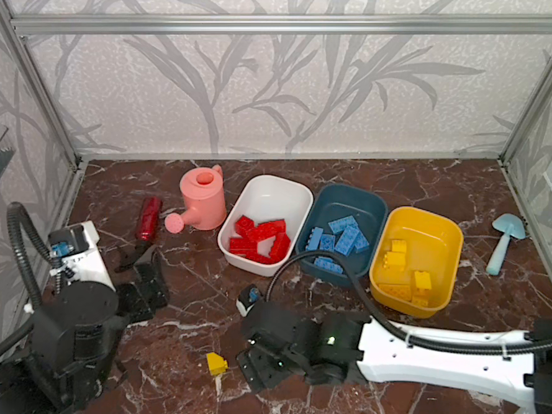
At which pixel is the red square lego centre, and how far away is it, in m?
(244, 226), 1.040 m
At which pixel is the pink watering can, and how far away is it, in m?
(202, 187), 1.012 m
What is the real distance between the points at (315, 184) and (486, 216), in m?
0.420
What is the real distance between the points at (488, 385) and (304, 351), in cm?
21.5
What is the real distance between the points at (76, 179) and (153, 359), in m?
0.571
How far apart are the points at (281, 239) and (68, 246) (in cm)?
58.5
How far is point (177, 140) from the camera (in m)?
1.235
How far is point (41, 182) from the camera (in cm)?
113.0
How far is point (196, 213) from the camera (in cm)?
102.0
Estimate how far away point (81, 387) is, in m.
0.463
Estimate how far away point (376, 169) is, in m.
1.210
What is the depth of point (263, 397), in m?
0.839
